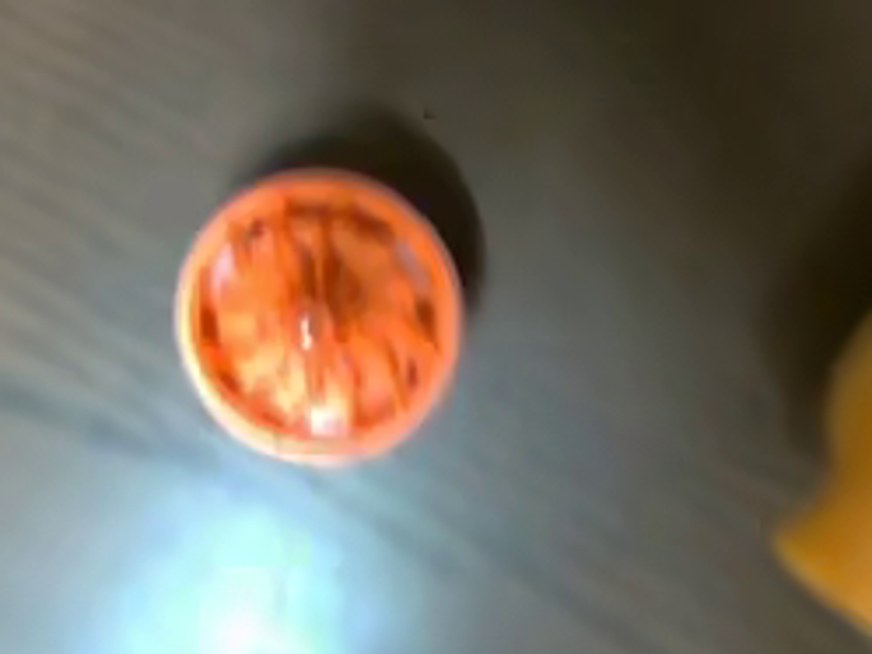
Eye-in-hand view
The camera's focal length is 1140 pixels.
(1) Any idea how wide the small orange ball is?
Solution: Around 5.2 cm across.
(2) So how far away from us is the small orange ball in this picture?
Solution: 20.2 cm, roughly.
